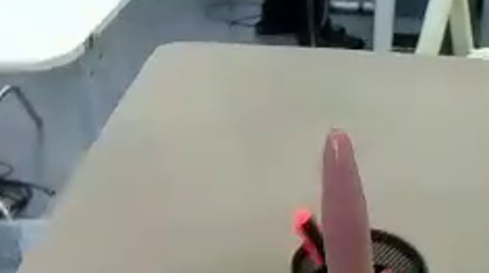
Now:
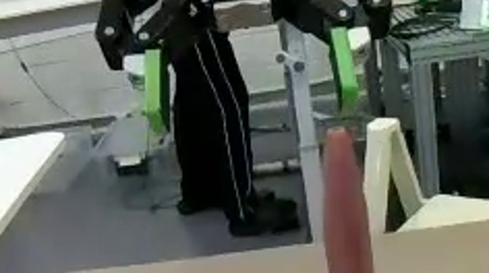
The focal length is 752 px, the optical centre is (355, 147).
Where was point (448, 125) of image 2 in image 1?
out of view
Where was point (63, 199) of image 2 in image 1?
[150, 2]
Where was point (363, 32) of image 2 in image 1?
out of view
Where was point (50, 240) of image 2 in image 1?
[131, 38]
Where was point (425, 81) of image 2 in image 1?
out of view
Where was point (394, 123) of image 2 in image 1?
out of view
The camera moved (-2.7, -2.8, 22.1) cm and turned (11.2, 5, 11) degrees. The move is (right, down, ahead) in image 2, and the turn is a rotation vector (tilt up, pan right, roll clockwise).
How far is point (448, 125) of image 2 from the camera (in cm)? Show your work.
In image 1: out of view, so can't triangulate
Estimated depth: about 281.2 cm
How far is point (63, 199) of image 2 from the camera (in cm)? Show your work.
In image 1: (150, 2)
Lens distortion: too large to triangulate
Estimated depth: about 339.0 cm
